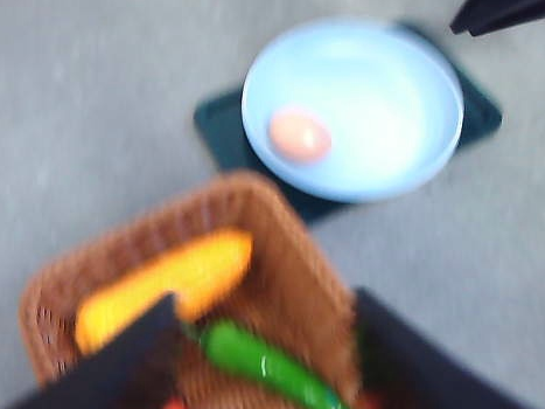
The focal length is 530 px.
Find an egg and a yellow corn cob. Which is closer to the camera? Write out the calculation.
Egg: at (299, 137), depth ≈ 47.5 cm
Yellow corn cob: at (205, 268), depth ≈ 38.6 cm
Comparison: 38.6 < 47.5
Closer to the camera: yellow corn cob
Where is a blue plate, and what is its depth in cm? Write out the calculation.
Pixel: (379, 87)
Edge pixels: (242, 110), (462, 110)
Size in pixels = 462 − 242 = 220 px
Physical size ≈ 21.1 cm
Depth = focal length × physical size / size in pixels = 530 × 21.1 / 220 = 50.8 cm
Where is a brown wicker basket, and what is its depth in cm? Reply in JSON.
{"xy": [292, 298], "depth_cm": 40.2}
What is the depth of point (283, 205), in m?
0.40
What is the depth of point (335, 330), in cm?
36.8
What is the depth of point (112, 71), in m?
0.57
